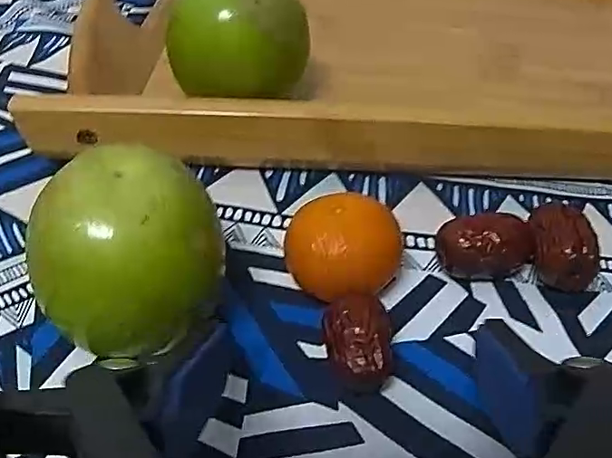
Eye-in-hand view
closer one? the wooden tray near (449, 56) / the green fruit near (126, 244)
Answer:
the green fruit
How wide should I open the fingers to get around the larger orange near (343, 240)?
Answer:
~3.4 centimetres
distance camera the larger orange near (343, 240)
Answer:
~19.1 centimetres
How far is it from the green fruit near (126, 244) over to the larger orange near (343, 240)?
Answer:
~6.3 centimetres
